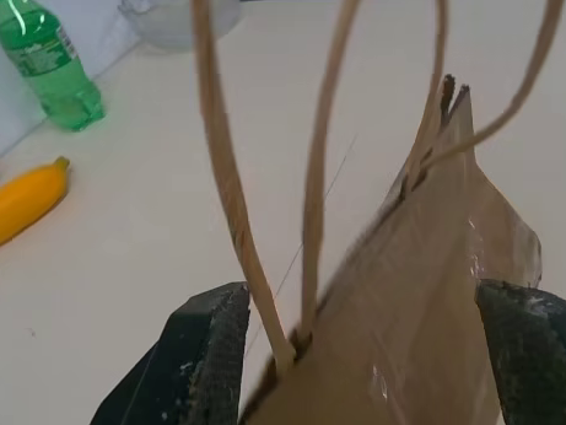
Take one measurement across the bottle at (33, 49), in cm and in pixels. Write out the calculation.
True size ≈ 6.1 cm
Opposite edges: (13, 63), (64, 29)
Size in the image = √((64 − 13)² + (63 − 29)²) = 61 px
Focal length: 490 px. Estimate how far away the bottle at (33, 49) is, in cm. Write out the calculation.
Depth = focal length × true size ÷ size in the image = 490 × 6.1 ÷ 61 = 49.0 cm
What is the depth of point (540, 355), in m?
0.075
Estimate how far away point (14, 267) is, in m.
0.392
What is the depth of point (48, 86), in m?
0.501
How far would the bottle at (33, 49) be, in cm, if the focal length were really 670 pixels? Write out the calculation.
Depth = focal length × true size ÷ size in the image = 670 × 6.1 ÷ 61 = 67.0 cm
